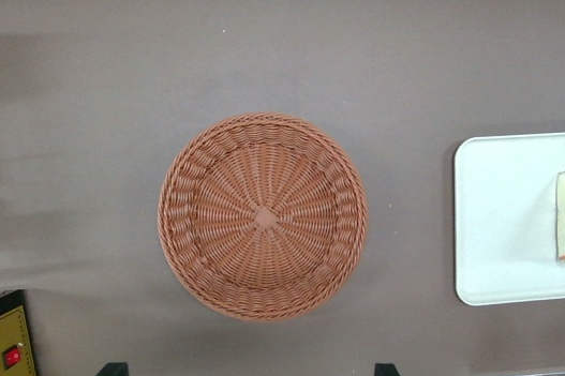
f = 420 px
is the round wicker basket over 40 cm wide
no

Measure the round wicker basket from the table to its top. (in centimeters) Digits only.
5.6

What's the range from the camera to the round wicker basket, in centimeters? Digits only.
62.4

